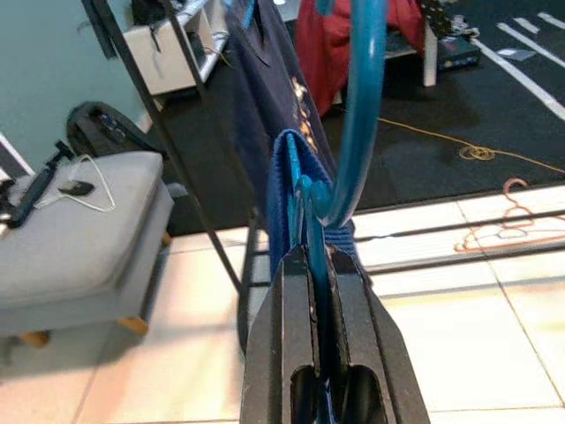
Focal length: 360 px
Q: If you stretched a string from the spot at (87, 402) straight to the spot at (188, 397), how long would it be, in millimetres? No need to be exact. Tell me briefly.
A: 271 millimeters or so.
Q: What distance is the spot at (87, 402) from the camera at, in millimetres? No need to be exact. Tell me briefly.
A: Roughly 892 millimeters from the viewpoint.
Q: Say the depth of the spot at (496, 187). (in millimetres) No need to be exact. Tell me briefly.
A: Roughly 1102 millimeters from the viewpoint.
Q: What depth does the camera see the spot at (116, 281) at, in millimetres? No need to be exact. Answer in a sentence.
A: It's about 807 millimeters away.
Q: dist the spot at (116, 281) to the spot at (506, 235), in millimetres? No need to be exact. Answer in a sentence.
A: They're about 1009 millimeters apart.
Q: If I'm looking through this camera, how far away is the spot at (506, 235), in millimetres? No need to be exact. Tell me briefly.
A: Looks like 975 millimeters.
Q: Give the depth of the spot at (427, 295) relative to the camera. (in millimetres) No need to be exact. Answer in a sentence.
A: Its depth is about 895 millimeters.
